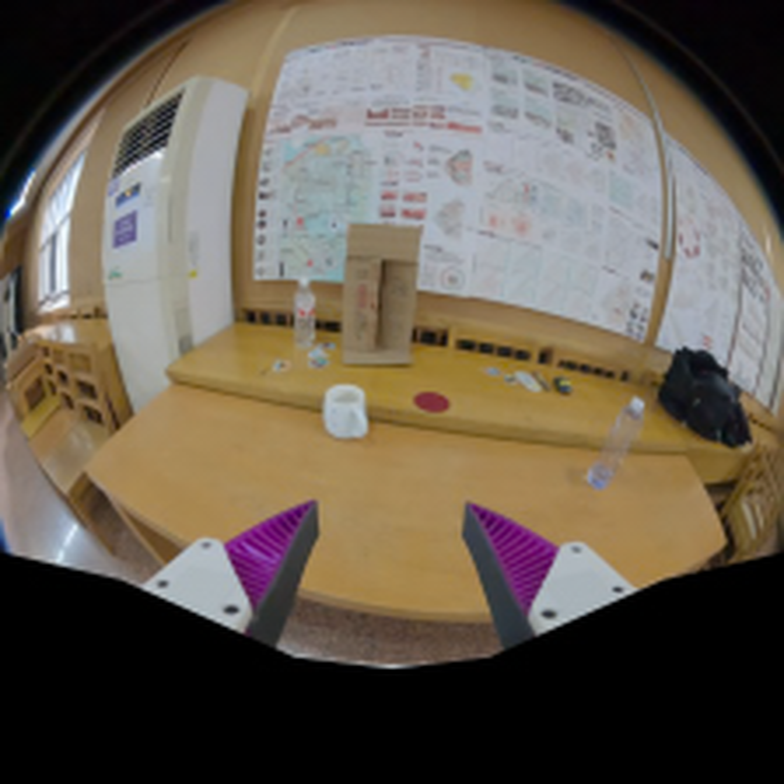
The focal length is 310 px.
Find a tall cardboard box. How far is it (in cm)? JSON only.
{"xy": [383, 264], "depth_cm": 87.4}
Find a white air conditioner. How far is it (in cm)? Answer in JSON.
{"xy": [166, 215], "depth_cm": 61.7}
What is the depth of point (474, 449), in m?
0.689
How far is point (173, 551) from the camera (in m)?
0.730
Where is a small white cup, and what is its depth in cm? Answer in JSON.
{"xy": [344, 407], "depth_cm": 62.1}
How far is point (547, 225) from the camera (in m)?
0.857
